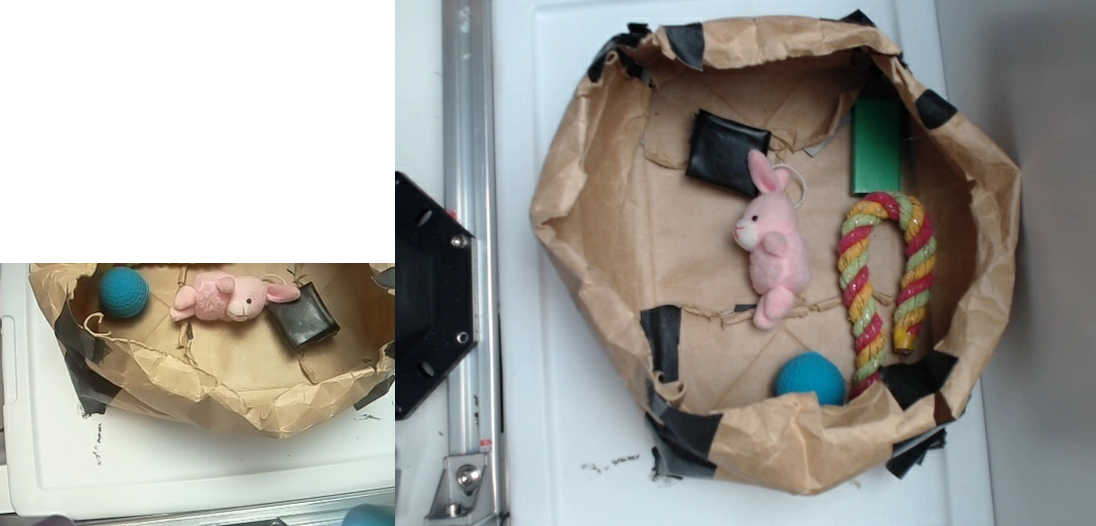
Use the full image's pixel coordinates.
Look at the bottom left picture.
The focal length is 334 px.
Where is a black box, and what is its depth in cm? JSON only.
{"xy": [302, 320], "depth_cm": 27.3}
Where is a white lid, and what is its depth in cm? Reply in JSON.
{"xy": [230, 460], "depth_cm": 29.8}
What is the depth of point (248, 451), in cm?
29.8
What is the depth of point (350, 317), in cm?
28.9
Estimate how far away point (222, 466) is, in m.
0.30
